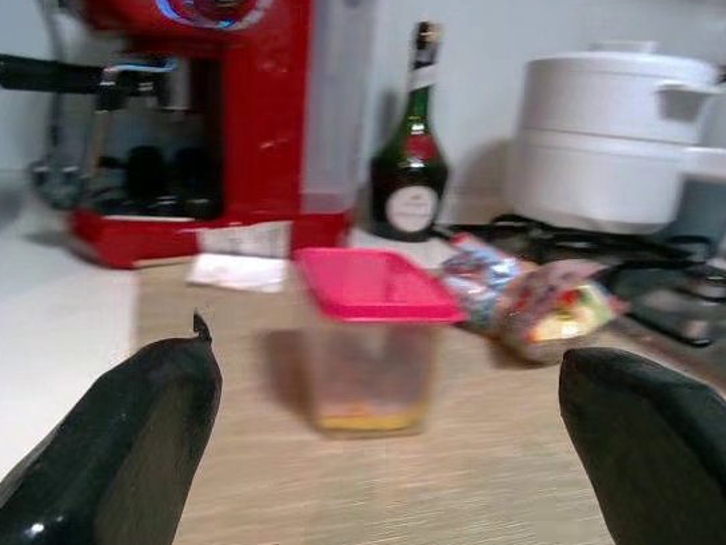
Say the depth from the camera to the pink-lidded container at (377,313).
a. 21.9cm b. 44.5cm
a
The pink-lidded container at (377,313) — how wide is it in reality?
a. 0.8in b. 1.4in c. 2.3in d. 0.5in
c
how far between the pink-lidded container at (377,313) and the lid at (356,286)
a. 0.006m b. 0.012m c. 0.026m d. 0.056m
c
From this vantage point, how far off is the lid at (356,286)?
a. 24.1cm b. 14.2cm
a
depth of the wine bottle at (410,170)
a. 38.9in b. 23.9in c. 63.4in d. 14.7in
b
